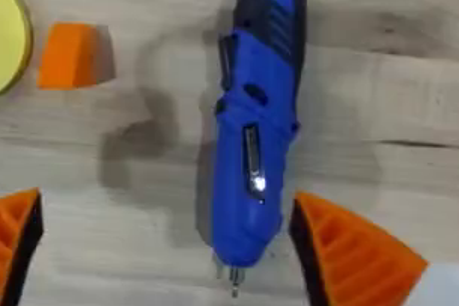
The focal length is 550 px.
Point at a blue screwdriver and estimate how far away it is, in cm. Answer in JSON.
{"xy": [262, 45], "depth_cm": 34.2}
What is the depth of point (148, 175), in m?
0.40
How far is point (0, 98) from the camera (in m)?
0.39
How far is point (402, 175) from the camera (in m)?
0.39
